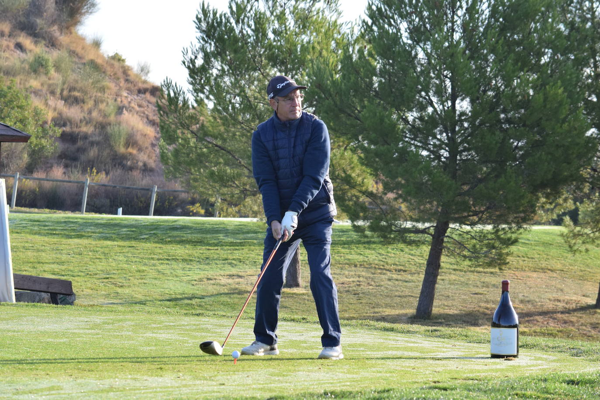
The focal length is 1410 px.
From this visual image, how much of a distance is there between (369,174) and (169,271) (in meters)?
12.0

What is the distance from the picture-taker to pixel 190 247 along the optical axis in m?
42.7

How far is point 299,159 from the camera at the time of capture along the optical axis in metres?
9.65

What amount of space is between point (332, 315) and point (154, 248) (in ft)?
108

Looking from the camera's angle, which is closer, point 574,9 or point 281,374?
point 281,374

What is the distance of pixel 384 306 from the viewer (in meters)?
32.0

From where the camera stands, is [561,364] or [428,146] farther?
[428,146]

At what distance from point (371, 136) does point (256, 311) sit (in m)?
14.7

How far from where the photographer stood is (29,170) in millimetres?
78437

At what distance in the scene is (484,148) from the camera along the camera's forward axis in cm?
2369

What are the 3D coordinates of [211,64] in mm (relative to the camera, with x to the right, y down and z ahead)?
(-1965, -3004, 31375)

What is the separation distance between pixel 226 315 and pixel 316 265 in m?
11.3

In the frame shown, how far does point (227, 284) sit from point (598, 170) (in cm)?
1026

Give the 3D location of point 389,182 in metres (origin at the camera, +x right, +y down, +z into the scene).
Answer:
(1.57, -0.30, 24.80)

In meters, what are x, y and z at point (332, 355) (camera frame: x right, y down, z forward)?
(0.20, 0.97, 8.79)

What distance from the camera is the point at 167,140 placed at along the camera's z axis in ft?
108

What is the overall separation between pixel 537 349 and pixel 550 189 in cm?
1233

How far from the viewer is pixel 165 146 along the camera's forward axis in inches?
1379

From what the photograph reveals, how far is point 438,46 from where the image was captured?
2317cm

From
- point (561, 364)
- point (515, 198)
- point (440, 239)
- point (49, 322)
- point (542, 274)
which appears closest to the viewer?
point (561, 364)

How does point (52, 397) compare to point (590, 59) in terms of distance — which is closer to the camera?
point (52, 397)

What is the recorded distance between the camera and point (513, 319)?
9953 mm

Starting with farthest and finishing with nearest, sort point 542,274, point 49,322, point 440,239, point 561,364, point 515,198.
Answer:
point 542,274 > point 440,239 > point 515,198 > point 49,322 > point 561,364
